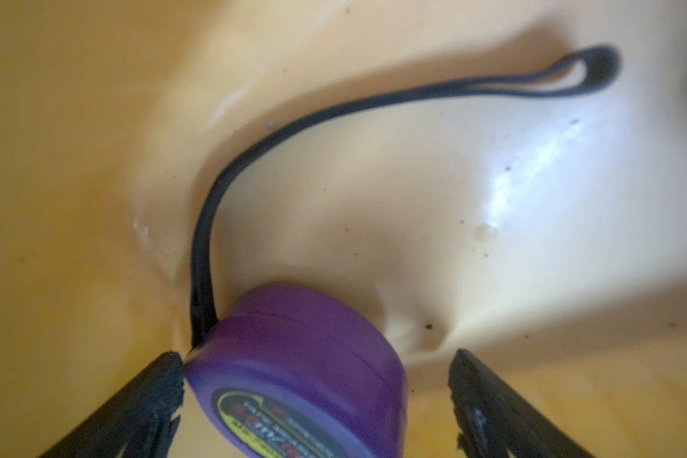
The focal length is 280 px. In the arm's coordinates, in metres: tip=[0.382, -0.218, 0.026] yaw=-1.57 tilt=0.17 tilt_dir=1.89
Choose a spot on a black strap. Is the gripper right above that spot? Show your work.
Black strap: pixel (598, 58)
Spot straight below the gripper: (317, 364)
Gap right in the image ≈ 0.053 m
Gap up in the image ≈ 0.088 m
Image right, in the arm's axes = (cos(yaw), sin(yaw)) = (cos(-1.57), sin(-1.57)) = (0.001, -1.000)
Image up, in the arm's axes = (-sin(yaw), cos(yaw)) = (1.000, 0.001)
Move = gap right * image right + gap up * image up = 0.053 * (0.001, -1.000) + 0.088 * (1.000, 0.001) = (0.088, -0.053) m
Target = tip + move = (0.382, -0.218) + (0.088, -0.053) = (0.470, -0.271) m
Length of the move = sqrt(0.088^2 + (-0.053)^2) = 0.103 m
Lined up (within 0.02 m)? 0.103 >= 0.02, so no
